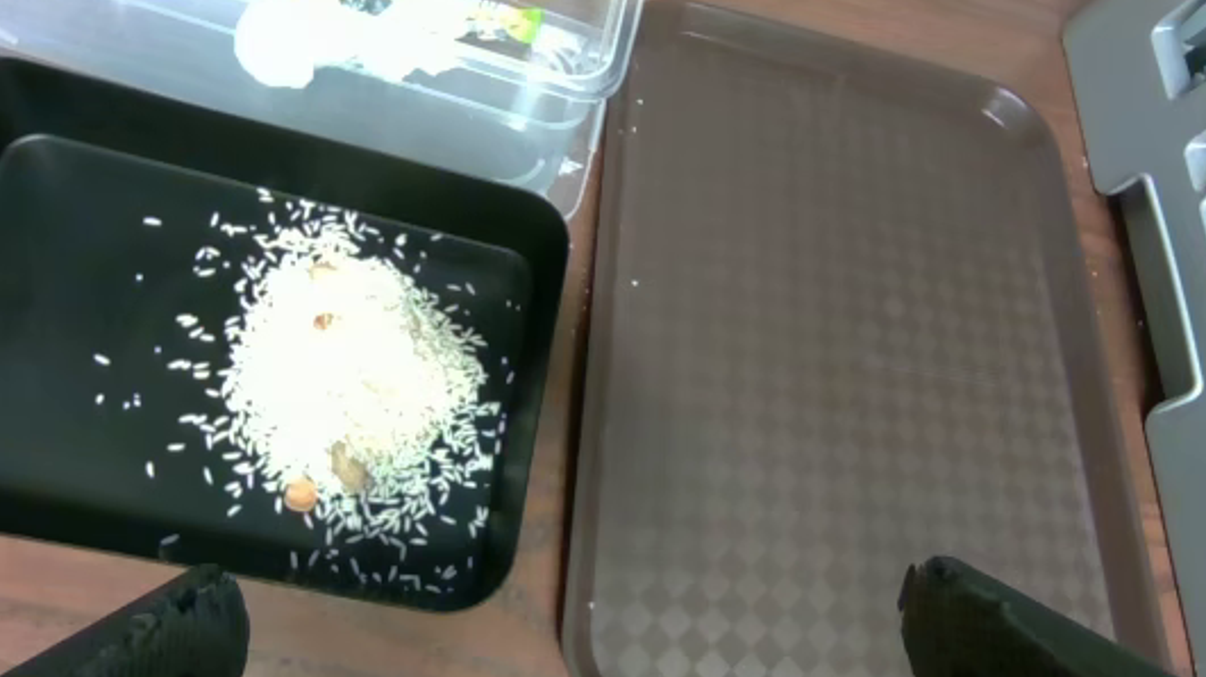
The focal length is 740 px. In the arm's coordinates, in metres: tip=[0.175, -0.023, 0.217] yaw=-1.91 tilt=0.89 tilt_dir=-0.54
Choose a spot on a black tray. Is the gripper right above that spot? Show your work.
Black tray: pixel (10, 273)
Spot straight below the gripper: (429, 638)
Gap right in the picture ≈ -0.190 m
Gap up in the picture ≈ 0.143 m
Picture right, in the arm's axes = (cos(yaw), sin(yaw)) = (cos(-1.91), sin(-1.91)) = (-0.333, -0.943)
Picture up, in the arm's axes = (-sin(yaw), cos(yaw)) = (0.943, -0.333)
Move = gap right * picture right + gap up * picture up = -0.190 * (-0.333, -0.943) + 0.143 * (0.943, -0.333) = (0.198, 0.132) m
New position = tip + move = (0.175, -0.023) + (0.198, 0.132) = (0.373, 0.109) m
Length of the move = sqrt(0.198^2 + 0.132^2) = 0.238 m
Lined up (within 0.02 m)? 0.238 >= 0.02, so no
